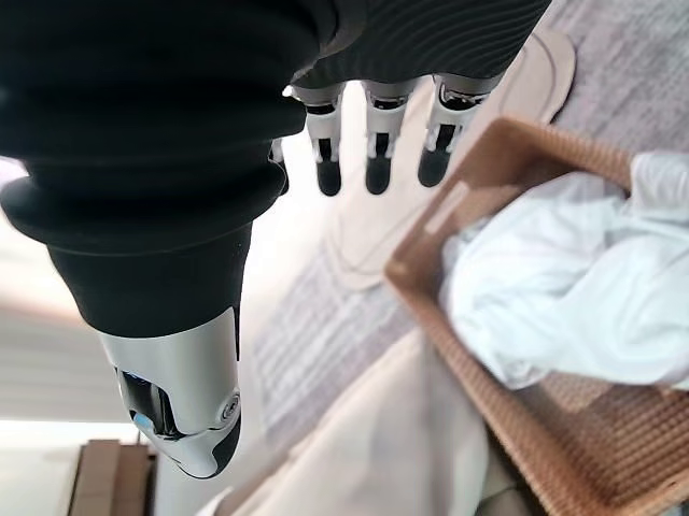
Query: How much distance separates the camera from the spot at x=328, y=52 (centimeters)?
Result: 8.1 centimeters
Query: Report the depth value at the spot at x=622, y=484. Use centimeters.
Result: 31.6 centimeters
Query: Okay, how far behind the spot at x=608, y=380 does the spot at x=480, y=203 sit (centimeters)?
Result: 15.8 centimeters
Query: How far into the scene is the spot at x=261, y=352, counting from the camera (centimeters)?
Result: 127.4 centimeters
